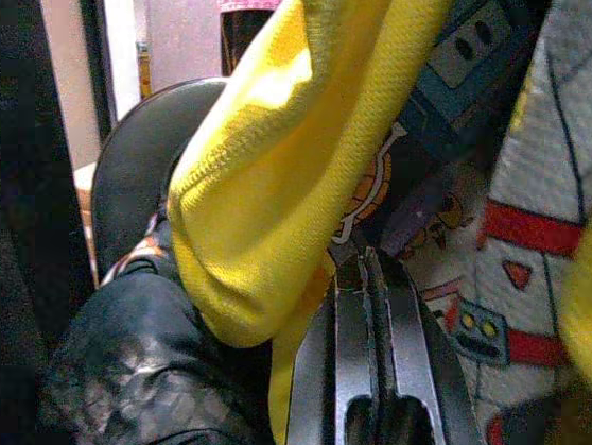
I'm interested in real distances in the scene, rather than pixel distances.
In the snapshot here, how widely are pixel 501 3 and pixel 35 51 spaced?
0.301m

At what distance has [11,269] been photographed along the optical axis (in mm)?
265

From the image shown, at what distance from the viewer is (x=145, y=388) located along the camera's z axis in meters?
0.197

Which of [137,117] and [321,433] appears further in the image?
[137,117]

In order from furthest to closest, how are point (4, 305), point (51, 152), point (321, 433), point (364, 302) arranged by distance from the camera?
point (51, 152), point (4, 305), point (364, 302), point (321, 433)

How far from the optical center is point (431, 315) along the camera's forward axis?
80 mm

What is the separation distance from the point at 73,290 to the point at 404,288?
34.6 cm

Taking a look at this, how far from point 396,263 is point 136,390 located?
0.520 ft

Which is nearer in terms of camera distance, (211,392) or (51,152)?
(211,392)

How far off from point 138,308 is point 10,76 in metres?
0.164

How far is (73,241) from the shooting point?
1.175 feet

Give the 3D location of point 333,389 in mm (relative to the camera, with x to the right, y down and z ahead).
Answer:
(6, 27, 70)

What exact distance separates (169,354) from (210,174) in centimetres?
13.3

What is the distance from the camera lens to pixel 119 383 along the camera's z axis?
21.1 cm

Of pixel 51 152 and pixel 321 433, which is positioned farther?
pixel 51 152

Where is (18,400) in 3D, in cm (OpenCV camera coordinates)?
(-17.2, 11.1, 26.9)

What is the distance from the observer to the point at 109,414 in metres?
0.202

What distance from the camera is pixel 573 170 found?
6.7 centimetres

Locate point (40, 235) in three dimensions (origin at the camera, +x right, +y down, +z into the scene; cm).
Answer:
(-18.1, 0.9, 30.5)

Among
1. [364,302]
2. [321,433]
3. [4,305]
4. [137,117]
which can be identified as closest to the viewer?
[321,433]

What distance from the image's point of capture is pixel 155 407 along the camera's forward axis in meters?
0.191

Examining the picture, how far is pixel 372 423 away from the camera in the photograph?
0.229 feet

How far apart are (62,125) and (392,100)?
1.053ft
